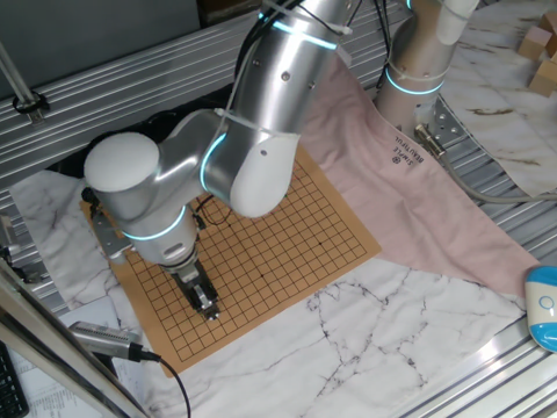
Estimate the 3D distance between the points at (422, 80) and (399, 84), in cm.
5.0
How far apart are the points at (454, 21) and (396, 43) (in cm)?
14.3
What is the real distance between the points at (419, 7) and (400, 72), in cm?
15.8
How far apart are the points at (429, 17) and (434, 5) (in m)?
0.031
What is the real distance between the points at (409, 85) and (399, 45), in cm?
8.7
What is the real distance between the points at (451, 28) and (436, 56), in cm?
7.4
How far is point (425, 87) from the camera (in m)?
1.093
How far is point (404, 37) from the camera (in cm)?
102.3
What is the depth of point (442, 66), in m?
1.057
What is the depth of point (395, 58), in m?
1.071
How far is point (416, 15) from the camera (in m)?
0.967
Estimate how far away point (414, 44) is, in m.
1.010
